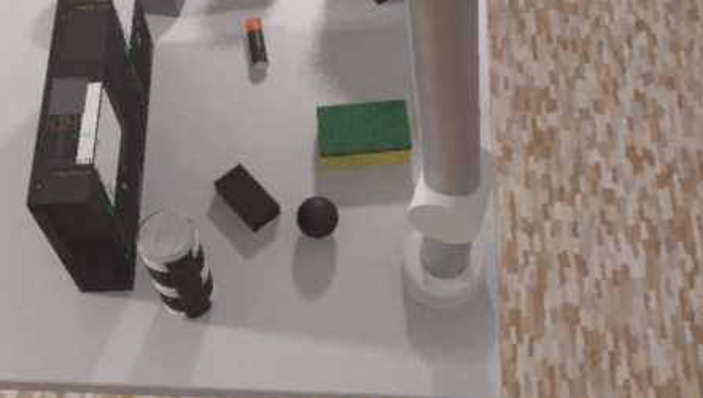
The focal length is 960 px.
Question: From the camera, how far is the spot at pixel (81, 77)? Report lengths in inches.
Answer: Measured from the camera, the spot at pixel (81, 77) is 34.2 inches away.

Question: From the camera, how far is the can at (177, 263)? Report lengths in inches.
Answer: Measured from the camera, the can at (177, 263) is 32.8 inches away.

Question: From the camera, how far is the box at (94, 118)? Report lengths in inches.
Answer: Measured from the camera, the box at (94, 118) is 33.3 inches away.

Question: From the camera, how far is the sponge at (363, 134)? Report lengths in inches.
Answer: Measured from the camera, the sponge at (363, 134) is 39.6 inches away.

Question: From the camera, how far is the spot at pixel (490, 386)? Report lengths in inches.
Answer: Measured from the camera, the spot at pixel (490, 386) is 35.5 inches away.

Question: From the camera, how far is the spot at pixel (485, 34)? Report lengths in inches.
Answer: Measured from the camera, the spot at pixel (485, 34) is 43.8 inches away.

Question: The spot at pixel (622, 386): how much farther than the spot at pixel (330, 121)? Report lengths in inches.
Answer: Along the optical axis, the spot at pixel (622, 386) is offset behind the spot at pixel (330, 121) by 28.3 inches.

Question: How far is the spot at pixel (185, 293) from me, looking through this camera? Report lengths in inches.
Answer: The range from the camera to the spot at pixel (185, 293) is 34.9 inches.

